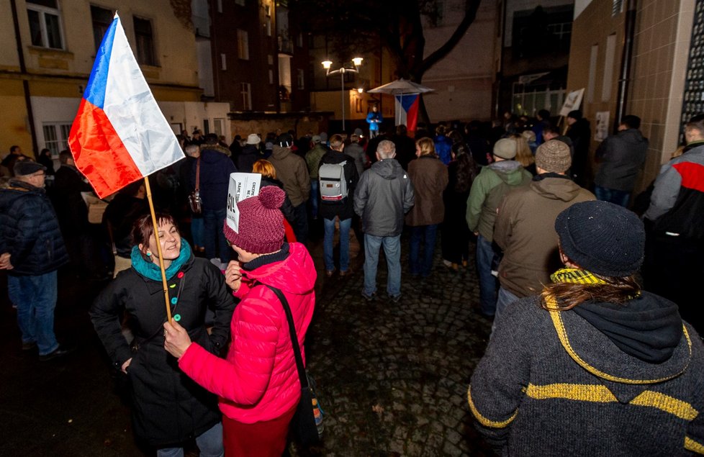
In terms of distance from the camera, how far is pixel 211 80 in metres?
26.2

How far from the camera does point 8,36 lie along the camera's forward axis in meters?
13.3

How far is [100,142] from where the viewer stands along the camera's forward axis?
2418mm

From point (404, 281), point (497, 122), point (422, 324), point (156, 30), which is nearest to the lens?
point (422, 324)

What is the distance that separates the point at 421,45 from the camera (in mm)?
24359

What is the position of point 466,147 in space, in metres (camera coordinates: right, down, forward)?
(1.76, -1.26, 6.71)

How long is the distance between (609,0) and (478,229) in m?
8.25

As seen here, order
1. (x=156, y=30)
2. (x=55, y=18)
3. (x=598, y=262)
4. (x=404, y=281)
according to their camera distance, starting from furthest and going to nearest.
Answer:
(x=156, y=30) → (x=55, y=18) → (x=404, y=281) → (x=598, y=262)

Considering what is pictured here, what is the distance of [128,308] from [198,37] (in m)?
26.5

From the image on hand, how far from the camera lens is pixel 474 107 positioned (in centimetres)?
2861

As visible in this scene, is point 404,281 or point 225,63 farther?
point 225,63

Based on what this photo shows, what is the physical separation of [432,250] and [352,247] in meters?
2.49

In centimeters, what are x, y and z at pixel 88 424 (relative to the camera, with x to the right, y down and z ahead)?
(-237, 177, 391)

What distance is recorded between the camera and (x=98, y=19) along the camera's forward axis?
17.0m

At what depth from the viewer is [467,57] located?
1105 inches

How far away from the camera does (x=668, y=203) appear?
4730 mm

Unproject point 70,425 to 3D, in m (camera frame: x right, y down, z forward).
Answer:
(-2.53, 1.77, 3.90)

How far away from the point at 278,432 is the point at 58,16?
722 inches

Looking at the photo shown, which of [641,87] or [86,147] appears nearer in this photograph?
[86,147]

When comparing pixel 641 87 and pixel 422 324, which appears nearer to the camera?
pixel 422 324

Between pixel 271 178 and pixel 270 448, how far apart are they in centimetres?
383

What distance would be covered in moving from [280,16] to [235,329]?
122 feet

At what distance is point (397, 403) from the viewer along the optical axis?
4070 mm
